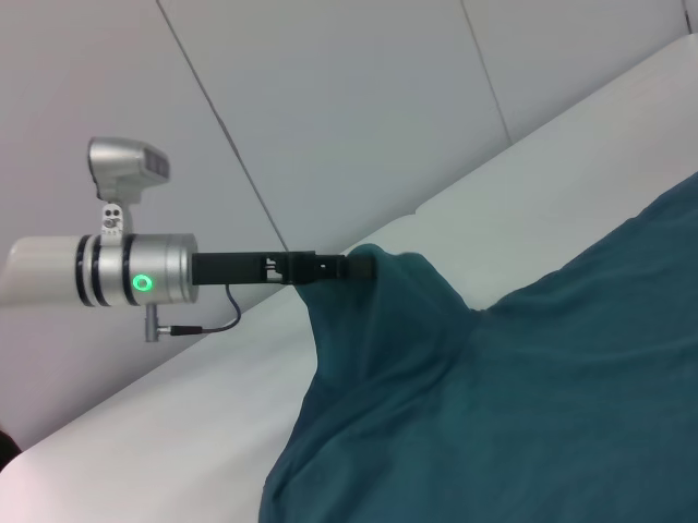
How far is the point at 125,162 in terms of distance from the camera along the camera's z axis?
1.650ft

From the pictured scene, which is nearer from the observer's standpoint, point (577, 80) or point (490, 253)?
point (490, 253)

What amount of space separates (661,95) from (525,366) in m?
0.58

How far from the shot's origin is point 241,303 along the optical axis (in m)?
0.92

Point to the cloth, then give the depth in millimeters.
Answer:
(524, 403), 460 millimeters

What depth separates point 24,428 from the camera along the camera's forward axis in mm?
836

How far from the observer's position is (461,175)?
101.3cm

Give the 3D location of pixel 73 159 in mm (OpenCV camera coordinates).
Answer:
(-328, -123, 777)

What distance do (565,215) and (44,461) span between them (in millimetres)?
637

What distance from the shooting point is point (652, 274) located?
0.54 metres

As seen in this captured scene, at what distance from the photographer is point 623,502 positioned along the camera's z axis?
1.176 ft

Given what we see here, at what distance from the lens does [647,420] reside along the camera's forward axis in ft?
1.33

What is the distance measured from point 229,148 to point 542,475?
1.952ft

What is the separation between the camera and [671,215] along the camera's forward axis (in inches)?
23.73

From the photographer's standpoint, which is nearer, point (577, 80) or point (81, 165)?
point (81, 165)

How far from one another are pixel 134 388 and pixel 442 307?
0.46 meters

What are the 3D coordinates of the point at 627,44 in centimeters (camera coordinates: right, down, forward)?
(44.6, -36.3, 109.4)

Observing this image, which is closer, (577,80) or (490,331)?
(490,331)
